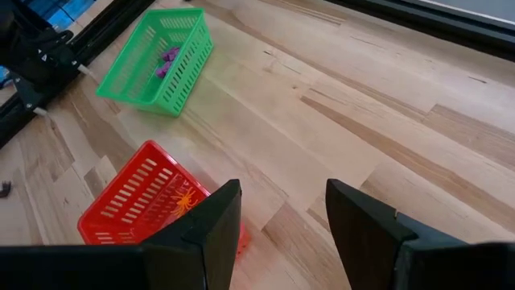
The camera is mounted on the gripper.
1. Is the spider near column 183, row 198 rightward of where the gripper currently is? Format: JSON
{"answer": false}
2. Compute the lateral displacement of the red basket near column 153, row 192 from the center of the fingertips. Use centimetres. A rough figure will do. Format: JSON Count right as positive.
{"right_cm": -14}
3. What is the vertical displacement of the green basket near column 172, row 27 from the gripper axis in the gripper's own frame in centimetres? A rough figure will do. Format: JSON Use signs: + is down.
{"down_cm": -8}
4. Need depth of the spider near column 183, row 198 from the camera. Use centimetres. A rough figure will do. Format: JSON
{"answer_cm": 29}
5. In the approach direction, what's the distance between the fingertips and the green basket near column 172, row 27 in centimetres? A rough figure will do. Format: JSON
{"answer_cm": 32}
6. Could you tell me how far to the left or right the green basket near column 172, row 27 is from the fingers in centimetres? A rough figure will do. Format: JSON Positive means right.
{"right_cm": -14}
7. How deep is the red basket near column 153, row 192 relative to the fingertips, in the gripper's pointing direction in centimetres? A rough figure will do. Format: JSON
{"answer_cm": 17}
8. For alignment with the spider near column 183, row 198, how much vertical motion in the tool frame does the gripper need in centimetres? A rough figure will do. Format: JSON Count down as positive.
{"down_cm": 10}
